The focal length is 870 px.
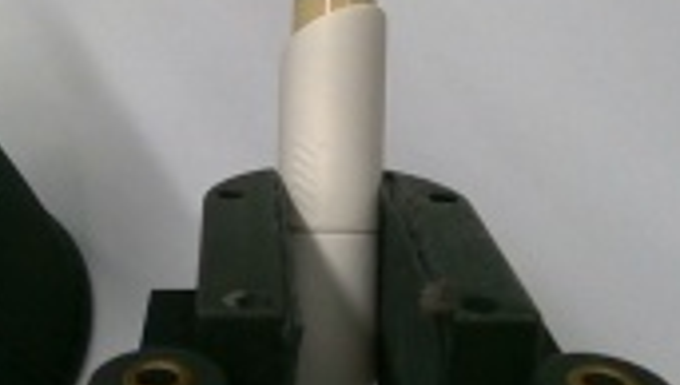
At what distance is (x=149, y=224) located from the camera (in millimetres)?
224

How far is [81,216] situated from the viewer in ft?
0.740

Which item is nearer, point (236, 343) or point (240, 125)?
point (236, 343)

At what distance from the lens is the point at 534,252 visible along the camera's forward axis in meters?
0.216

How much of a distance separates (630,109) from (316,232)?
0.516 feet

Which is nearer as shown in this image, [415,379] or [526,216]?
[415,379]

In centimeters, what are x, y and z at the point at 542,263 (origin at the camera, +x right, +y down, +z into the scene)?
(4.8, 1.7, 21.5)

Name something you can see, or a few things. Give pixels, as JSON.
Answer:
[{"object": "white pen", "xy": [336, 77]}]

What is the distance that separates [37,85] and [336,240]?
175mm

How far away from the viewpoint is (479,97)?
23.9 centimetres

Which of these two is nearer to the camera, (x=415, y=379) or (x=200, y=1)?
(x=415, y=379)

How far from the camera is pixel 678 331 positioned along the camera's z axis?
0.675 feet

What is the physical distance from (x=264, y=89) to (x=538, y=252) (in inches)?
3.38

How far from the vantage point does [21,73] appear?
24.9cm

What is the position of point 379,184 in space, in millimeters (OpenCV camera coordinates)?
(4, -1, 106)

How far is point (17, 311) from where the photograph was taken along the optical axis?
0.183 meters

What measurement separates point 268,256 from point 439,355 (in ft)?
0.063

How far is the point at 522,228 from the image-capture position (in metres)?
0.220
